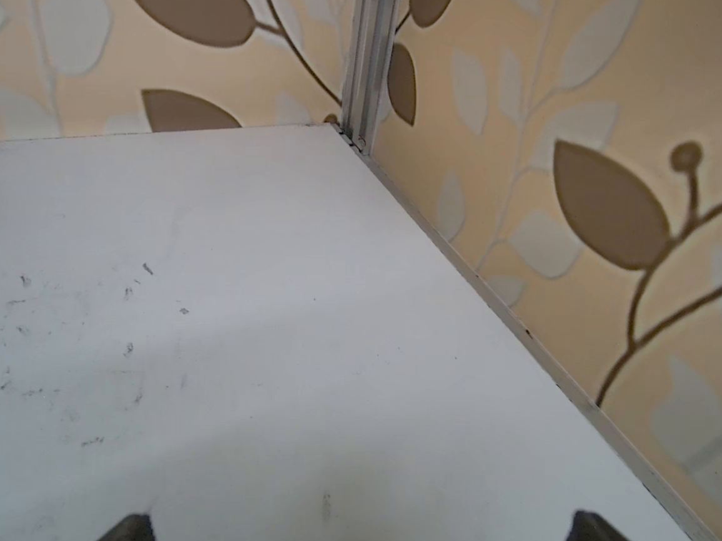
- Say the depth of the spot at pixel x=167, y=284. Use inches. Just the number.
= 11.2
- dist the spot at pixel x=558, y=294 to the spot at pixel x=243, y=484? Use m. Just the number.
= 0.277
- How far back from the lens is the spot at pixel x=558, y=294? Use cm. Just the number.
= 34.7
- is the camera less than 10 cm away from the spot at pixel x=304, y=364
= No.
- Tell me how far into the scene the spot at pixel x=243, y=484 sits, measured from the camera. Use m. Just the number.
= 0.197
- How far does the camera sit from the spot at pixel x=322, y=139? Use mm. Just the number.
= 481
